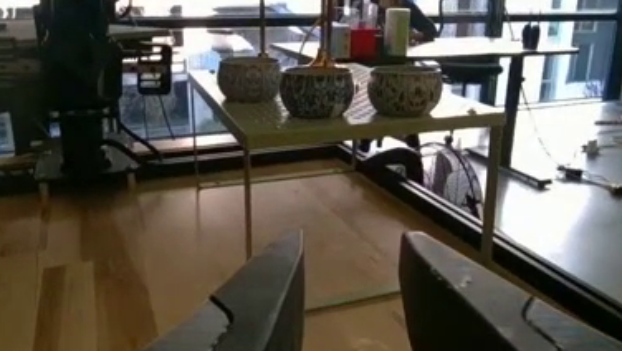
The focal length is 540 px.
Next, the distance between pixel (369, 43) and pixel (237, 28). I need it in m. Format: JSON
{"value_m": 1.69}

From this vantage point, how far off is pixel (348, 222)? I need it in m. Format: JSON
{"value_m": 0.61}

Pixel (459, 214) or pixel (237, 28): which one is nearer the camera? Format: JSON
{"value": "pixel (459, 214)"}

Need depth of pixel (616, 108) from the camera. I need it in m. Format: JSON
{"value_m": 4.92}

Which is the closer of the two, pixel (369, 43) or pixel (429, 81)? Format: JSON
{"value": "pixel (429, 81)"}

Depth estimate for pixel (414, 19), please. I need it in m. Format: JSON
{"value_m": 3.29}

